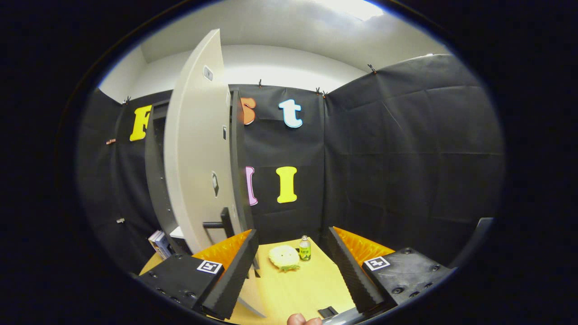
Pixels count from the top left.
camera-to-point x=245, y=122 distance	100.0 centimetres
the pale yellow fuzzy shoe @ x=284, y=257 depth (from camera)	65.2 centimetres
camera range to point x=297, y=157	113.8 centimetres
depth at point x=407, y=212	59.4 centimetres
